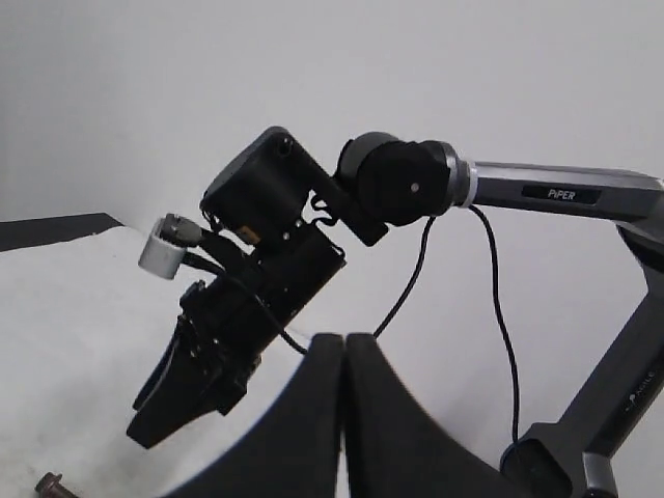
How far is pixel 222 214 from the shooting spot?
1.073ft

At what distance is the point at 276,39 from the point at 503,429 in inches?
25.78

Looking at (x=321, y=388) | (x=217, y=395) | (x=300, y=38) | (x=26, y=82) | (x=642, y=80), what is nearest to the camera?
(x=321, y=388)

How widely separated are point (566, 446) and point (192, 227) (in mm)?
382

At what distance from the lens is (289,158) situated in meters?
0.34

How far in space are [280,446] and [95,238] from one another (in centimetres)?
80.2

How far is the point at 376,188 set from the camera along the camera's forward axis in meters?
0.35

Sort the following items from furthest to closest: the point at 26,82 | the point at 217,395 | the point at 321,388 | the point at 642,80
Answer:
the point at 26,82, the point at 642,80, the point at 217,395, the point at 321,388

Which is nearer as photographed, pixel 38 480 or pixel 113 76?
pixel 38 480

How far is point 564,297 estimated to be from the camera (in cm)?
69.3

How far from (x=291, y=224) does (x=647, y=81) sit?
19.98 inches

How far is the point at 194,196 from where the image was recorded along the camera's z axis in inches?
32.49

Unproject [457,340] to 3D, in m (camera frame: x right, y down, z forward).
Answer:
(0.182, 0.167, 0.754)

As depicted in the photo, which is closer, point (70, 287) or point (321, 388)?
point (321, 388)

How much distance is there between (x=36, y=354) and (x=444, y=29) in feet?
1.93

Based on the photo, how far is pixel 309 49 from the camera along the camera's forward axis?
717mm

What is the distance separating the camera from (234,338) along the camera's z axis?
1.096 ft

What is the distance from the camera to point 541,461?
48.4 cm

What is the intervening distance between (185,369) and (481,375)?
1.787ft

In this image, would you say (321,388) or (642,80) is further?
(642,80)

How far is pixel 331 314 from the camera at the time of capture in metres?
0.81

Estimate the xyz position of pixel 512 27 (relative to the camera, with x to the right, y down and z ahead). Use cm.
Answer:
(22.0, -24.5, 63.3)

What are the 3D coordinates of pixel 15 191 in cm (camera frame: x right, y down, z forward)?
(-56.6, -6.3, 92.2)
